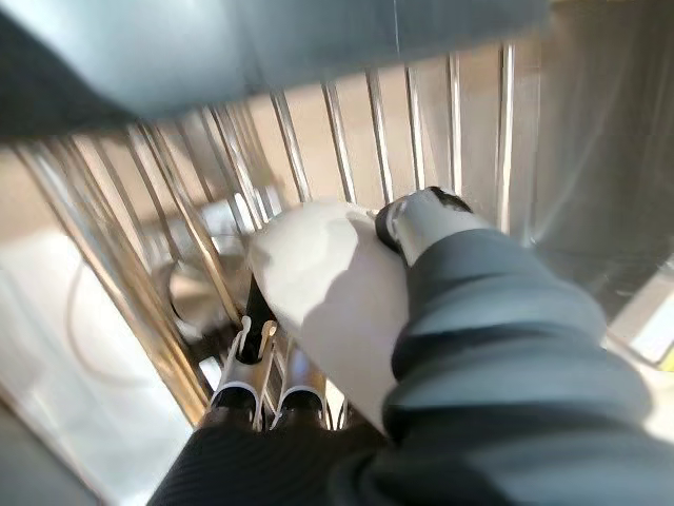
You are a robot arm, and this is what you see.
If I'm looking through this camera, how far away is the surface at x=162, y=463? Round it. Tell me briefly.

In this image, the depth of the surface at x=162, y=463 is roughly 29 centimetres.

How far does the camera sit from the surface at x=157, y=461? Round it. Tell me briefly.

The surface at x=157, y=461 lies at roughly 29 centimetres from the camera.

